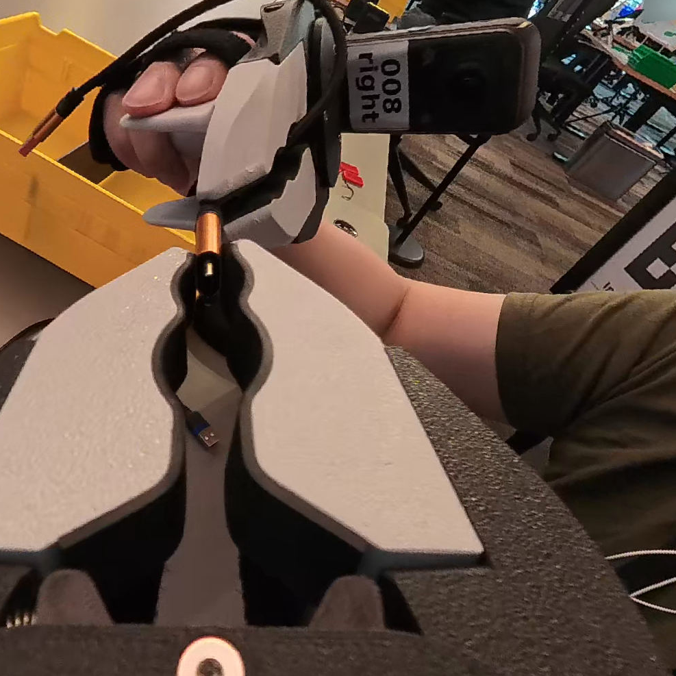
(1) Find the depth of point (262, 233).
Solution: Roughly 17.1 cm.
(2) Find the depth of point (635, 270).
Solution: Roughly 79.3 cm.
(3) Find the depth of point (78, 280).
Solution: Roughly 42.9 cm.
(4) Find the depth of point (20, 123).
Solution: Roughly 51.3 cm.
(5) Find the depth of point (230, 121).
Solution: Roughly 15.1 cm.
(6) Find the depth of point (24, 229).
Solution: Roughly 40.0 cm.
